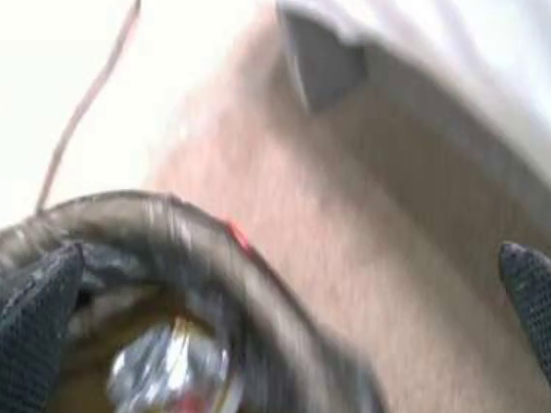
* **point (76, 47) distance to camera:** 1105 mm.
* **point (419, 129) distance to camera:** 712 mm.
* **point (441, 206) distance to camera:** 650 mm.
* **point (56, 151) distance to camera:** 937 mm.
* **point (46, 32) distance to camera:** 1182 mm.
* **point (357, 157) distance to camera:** 734 mm.
